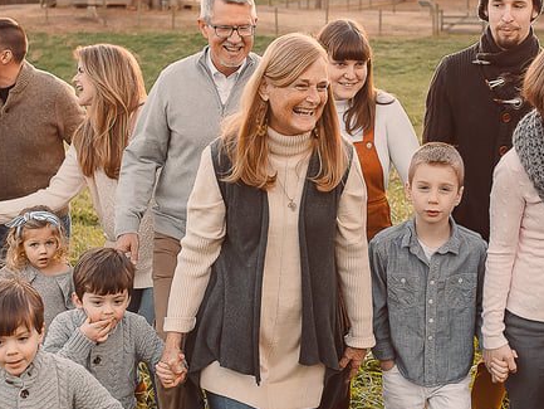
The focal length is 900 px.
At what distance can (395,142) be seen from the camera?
14.4 ft

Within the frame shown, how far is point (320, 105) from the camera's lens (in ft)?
10.9

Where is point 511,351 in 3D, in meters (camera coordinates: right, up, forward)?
(0.97, -0.59, 3.58)

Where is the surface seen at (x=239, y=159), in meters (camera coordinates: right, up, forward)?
(-0.12, 0.17, 3.31)

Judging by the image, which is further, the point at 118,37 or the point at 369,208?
the point at 118,37

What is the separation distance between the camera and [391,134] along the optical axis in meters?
4.39

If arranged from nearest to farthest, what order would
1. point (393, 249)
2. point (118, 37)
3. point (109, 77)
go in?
point (393, 249), point (109, 77), point (118, 37)

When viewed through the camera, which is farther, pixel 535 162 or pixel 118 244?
pixel 118 244

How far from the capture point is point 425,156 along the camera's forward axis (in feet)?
12.4

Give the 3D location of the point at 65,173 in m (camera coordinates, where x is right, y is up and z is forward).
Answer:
(-1.14, 0.17, 5.02)

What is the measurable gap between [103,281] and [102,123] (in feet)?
5.01

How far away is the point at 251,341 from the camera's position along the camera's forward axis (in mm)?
3376

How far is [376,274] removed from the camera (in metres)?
3.95

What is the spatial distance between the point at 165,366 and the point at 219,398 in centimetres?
24

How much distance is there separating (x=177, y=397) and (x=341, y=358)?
1.13 meters

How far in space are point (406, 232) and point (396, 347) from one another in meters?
0.51

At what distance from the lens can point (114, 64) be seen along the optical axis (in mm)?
4940

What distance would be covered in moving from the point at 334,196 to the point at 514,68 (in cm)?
136

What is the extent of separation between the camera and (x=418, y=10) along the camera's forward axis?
42889 mm

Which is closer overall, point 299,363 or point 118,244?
point 299,363

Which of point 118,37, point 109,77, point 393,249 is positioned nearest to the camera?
point 393,249

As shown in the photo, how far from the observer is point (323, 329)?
3.46 meters

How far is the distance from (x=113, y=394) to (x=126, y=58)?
2.01 meters
